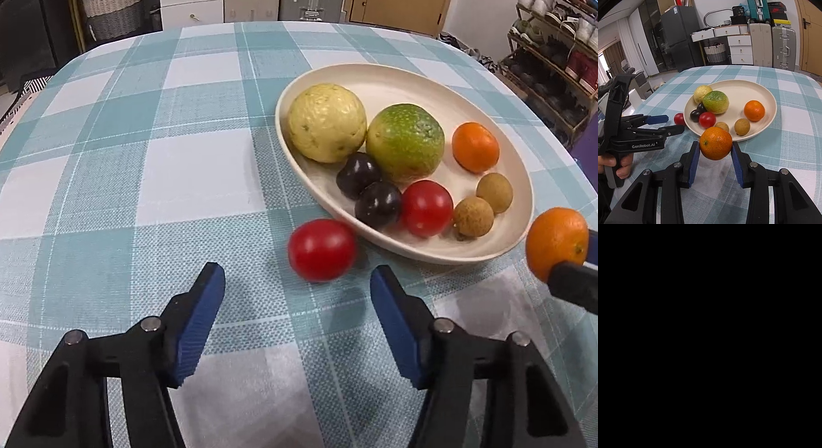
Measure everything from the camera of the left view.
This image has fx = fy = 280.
To fit around the pale yellow guava-like fruit at <327, 121>, the fingers should spread 0.047 meters.
As for the loose cherry tomato at <322, 249> and the pale yellow guava-like fruit at <327, 121>, the farther away is the pale yellow guava-like fruit.
Of the cream oval plate at <395, 74> and the green-and-yellow citrus at <405, 142>, the one nearer the lens is the green-and-yellow citrus.
A straight line from the pale yellow guava-like fruit at <327, 121> to the loose cherry tomato at <322, 249> would be 0.067 meters long.
